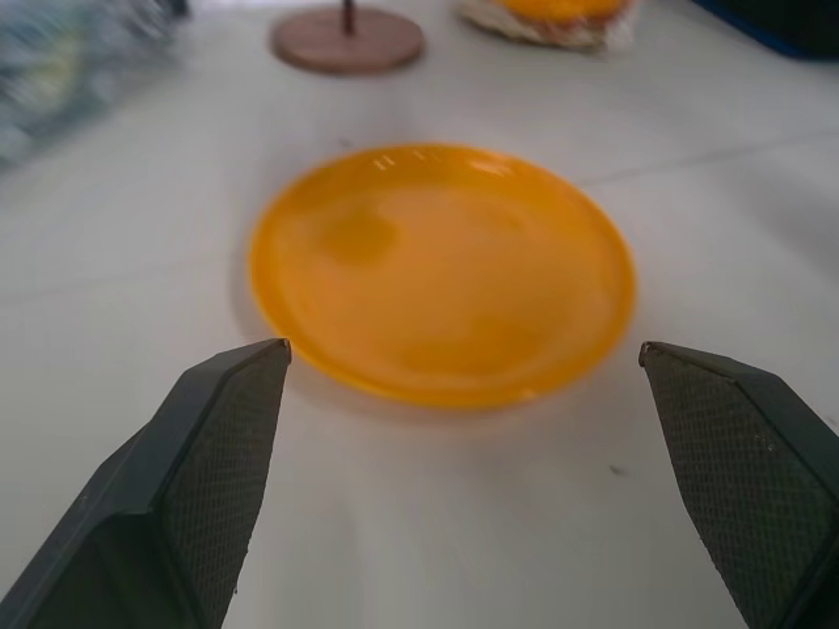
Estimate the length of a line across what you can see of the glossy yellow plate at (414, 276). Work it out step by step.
Real size ~ 19.4 cm
Edges: (252, 276), (633, 276)
Size in the image = 633 - 252 = 381 px
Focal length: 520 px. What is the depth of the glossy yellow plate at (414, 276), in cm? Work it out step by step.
Depth = focal length * real size / size in the image = 520 * 19.4 / 381 = 26.5 cm
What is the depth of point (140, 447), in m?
0.063
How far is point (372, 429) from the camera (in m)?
0.221
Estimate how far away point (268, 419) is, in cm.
8.9
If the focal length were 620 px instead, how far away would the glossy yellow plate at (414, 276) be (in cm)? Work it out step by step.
Depth = focal length * real size / size in the image = 620 * 19.4 / 381 = 31.6 cm
